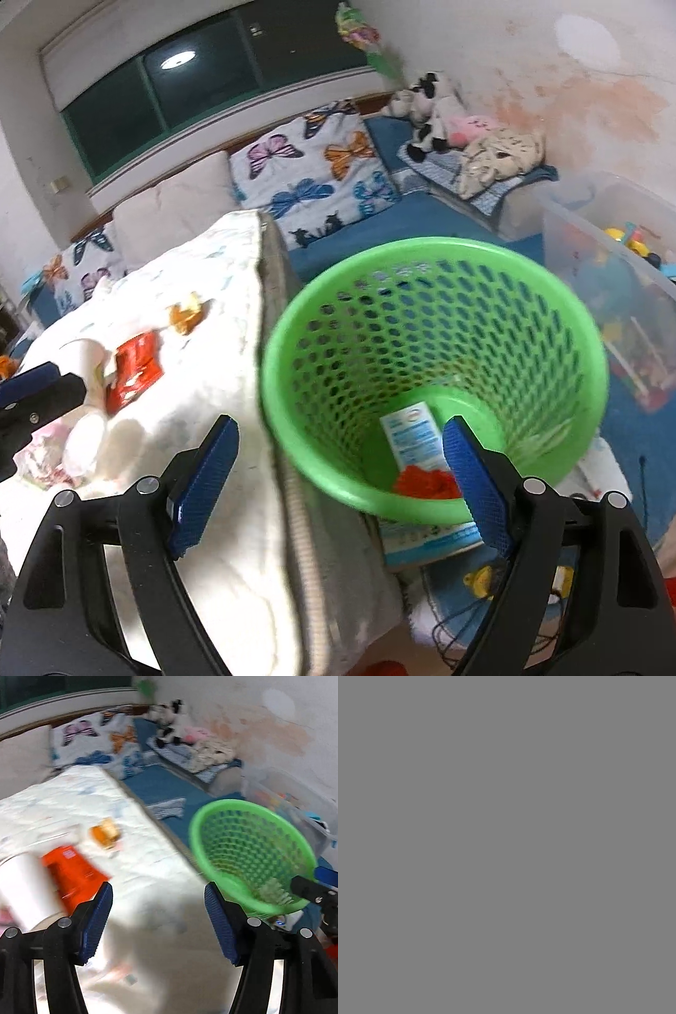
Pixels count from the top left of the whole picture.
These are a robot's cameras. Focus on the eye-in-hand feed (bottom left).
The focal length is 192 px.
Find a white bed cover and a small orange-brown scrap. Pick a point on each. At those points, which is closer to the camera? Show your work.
White bed cover: at (126, 874), depth: about 25.8 cm
Small orange-brown scrap: at (104, 834), depth: about 28.6 cm
Depths: 25.8 < 28.6
Closer to the camera: white bed cover
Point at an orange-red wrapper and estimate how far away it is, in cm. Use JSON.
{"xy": [73, 871], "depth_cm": 23.9}
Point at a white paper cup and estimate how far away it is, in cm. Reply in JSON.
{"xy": [28, 890], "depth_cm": 16.5}
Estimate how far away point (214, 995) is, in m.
0.140
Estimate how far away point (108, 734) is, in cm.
101.3
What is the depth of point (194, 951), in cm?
18.1
